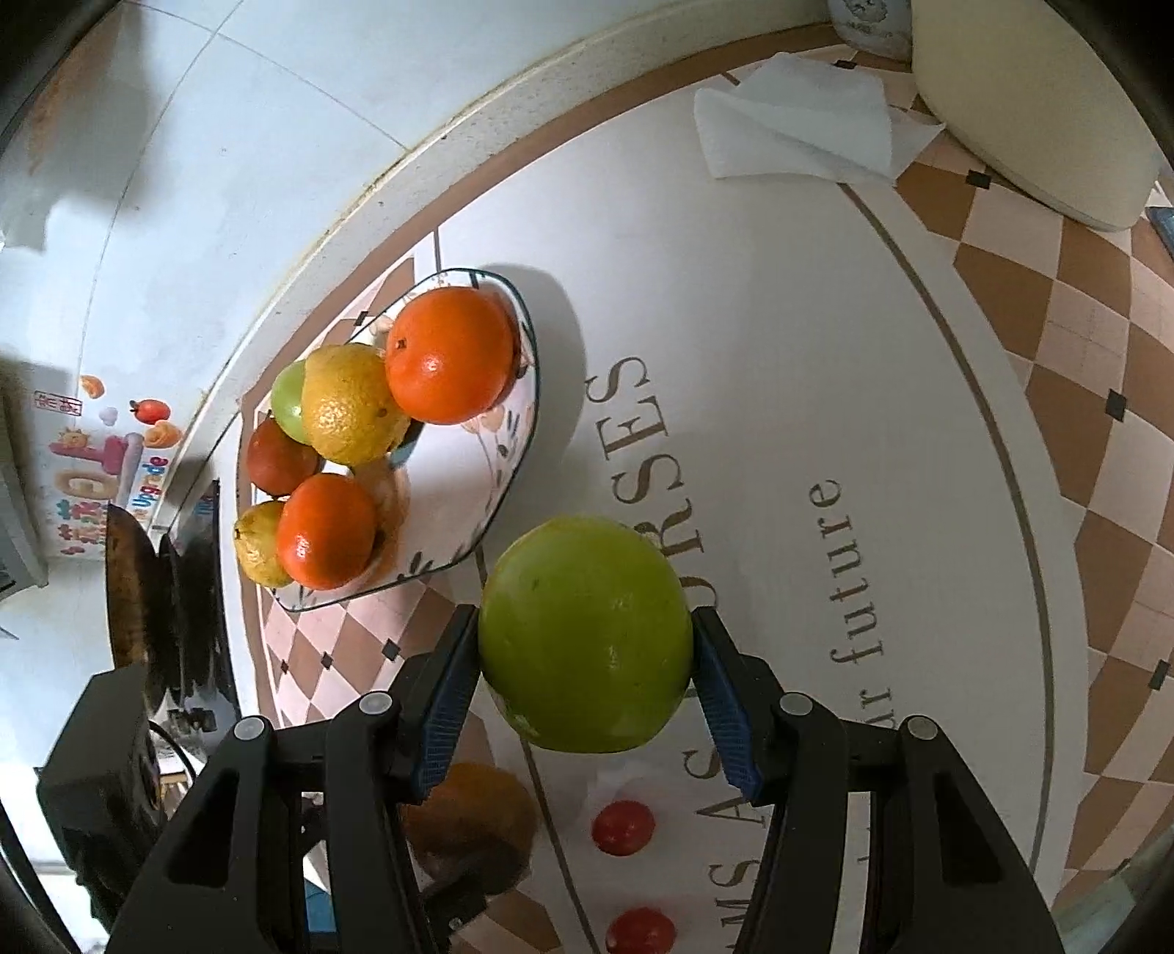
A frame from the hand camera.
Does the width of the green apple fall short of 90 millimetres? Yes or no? yes
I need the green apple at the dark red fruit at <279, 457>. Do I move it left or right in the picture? left
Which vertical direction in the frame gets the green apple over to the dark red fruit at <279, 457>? up
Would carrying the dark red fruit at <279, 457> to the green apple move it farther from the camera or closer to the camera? closer
